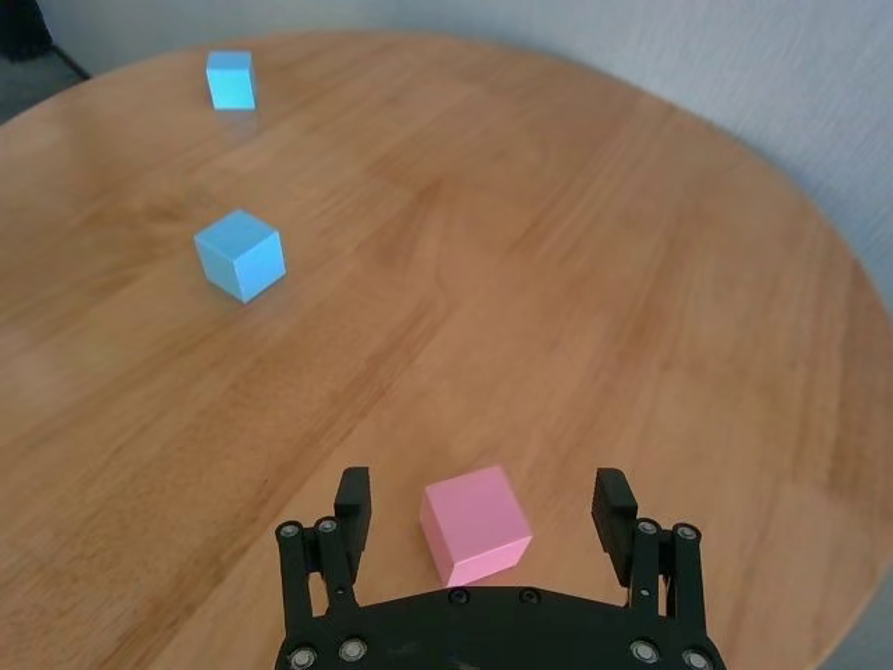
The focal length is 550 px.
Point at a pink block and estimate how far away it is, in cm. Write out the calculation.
Position in the image: (477, 525)
Endpoints: (457, 476), (493, 573)
Apparent size = √((493 − 457)² + (573 − 476)²) = 103 px
True size ≈ 3.7 cm
Depth = focal length × true size / apparent size = 550 × 3.7 / 103 = 19.8 cm
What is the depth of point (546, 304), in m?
0.31
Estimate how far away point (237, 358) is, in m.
0.27
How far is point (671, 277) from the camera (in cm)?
34.0
